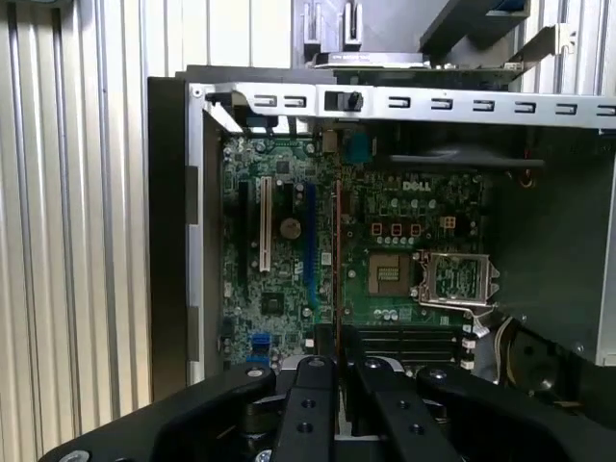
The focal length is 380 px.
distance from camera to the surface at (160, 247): 20 cm
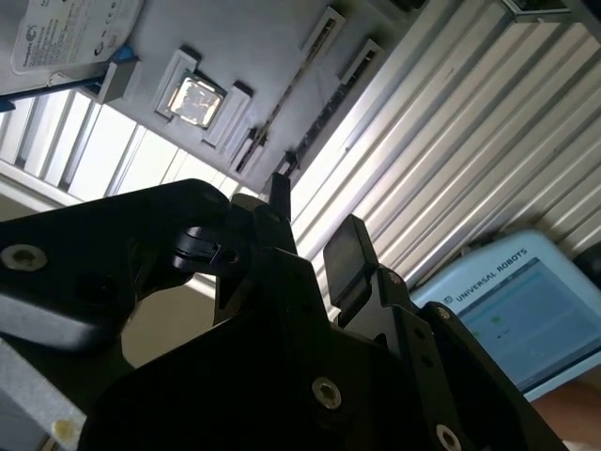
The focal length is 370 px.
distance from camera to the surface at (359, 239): 13 cm
